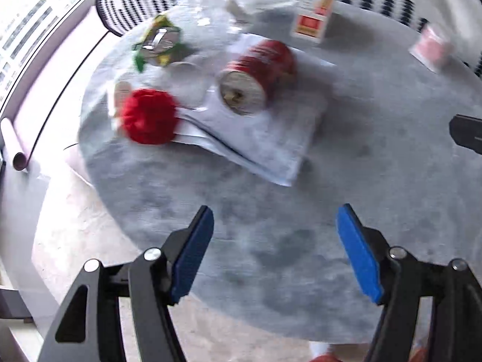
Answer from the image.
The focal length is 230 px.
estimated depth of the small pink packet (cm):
28.1
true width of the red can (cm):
5.3
